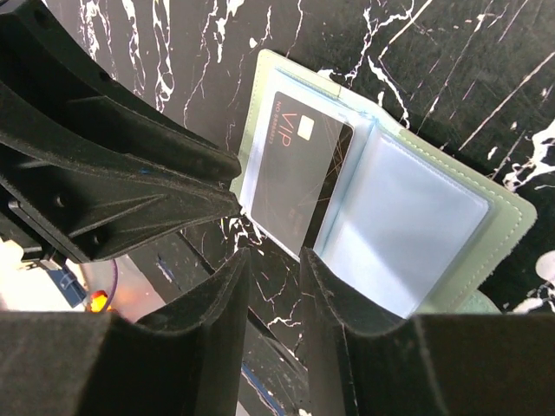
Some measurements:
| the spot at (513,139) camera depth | 4.9 in |
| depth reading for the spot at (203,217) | 7.0 in |
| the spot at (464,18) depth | 4.9 in |
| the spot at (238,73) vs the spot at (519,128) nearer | the spot at (519,128) |
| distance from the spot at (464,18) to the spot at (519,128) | 1.8 in |
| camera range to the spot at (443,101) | 5.5 in |
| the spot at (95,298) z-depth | 24.3 in |
